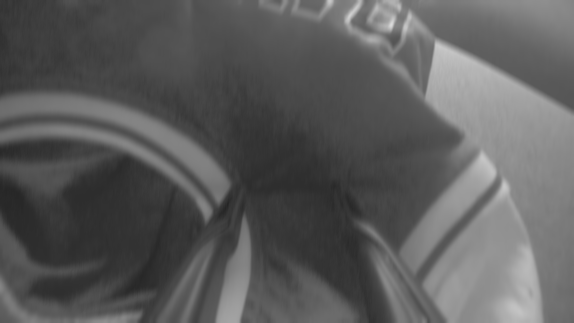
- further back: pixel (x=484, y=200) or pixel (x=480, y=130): pixel (x=480, y=130)
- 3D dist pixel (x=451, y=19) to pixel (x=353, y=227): 41.5 centimeters
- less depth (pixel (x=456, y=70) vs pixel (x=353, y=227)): pixel (x=353, y=227)
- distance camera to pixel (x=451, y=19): 31.9 centimeters
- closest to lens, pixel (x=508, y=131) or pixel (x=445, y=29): pixel (x=508, y=131)
